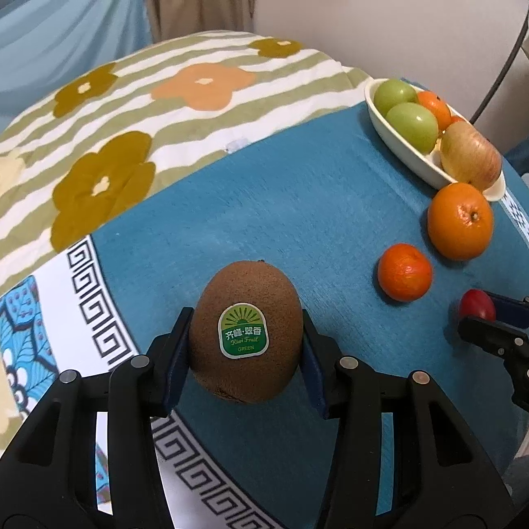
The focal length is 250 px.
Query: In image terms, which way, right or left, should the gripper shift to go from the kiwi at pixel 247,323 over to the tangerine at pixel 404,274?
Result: right
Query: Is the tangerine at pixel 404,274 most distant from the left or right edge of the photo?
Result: left
